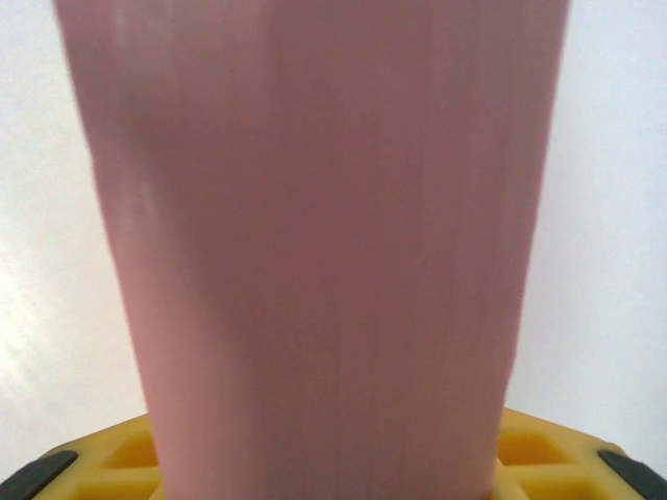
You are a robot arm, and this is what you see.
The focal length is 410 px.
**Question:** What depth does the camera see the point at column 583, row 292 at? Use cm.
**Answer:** 28.2 cm

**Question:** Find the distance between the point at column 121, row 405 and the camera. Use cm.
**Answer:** 15.6 cm

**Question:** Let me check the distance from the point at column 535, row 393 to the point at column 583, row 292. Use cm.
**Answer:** 8.0 cm

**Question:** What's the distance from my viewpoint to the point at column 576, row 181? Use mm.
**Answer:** 248 mm

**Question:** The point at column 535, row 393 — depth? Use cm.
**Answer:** 29.1 cm

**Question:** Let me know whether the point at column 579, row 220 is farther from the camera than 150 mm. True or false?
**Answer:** true

